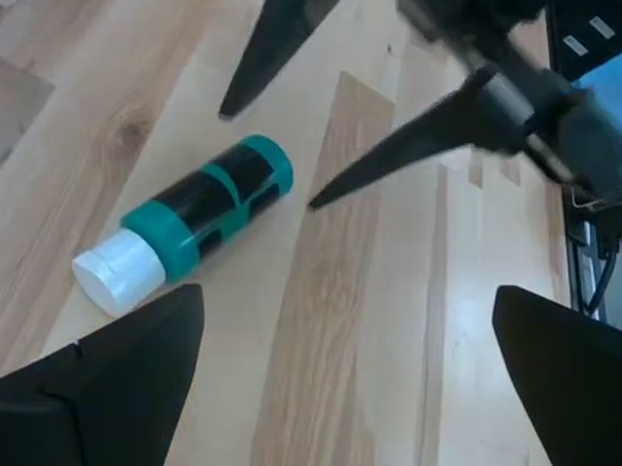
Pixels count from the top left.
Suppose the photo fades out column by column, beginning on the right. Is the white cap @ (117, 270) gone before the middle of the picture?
no
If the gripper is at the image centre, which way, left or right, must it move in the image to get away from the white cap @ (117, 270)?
right
